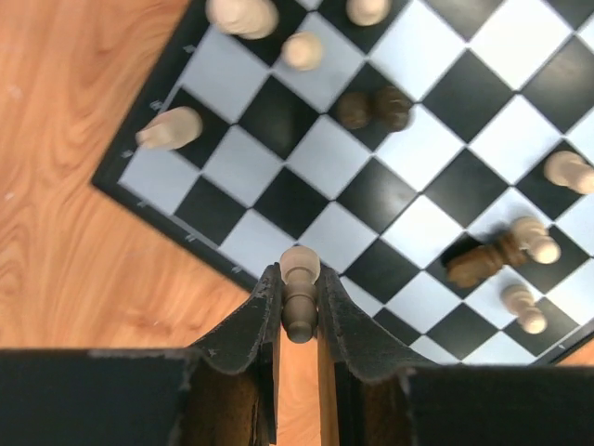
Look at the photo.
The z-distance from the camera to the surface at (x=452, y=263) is 20.9 cm.
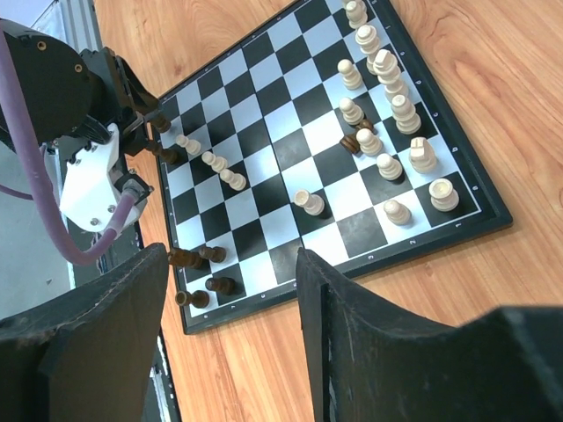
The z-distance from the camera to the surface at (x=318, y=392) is 10.2 cm.
